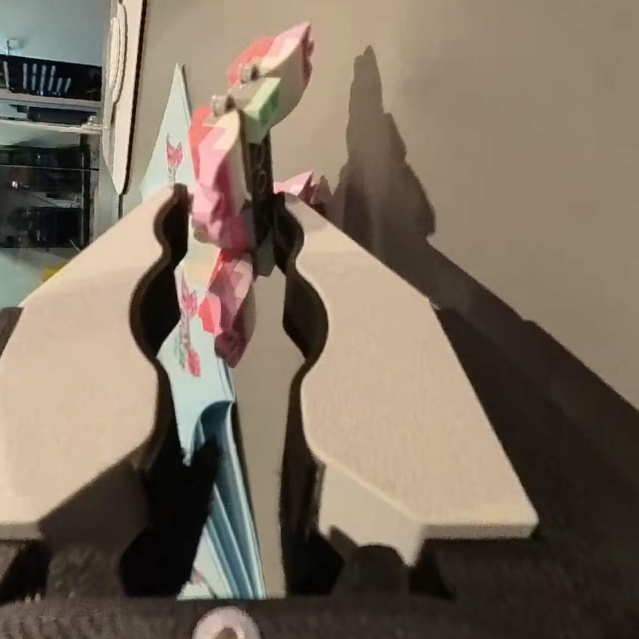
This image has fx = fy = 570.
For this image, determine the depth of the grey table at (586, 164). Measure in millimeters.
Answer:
roughly 101mm
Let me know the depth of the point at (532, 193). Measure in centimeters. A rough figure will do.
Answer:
roughly 11cm
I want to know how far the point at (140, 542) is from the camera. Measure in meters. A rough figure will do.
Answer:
roughly 0.21m
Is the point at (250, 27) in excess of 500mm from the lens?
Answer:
no
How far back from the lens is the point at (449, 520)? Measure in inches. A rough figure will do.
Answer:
roughly 3in
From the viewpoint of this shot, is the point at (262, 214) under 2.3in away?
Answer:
no
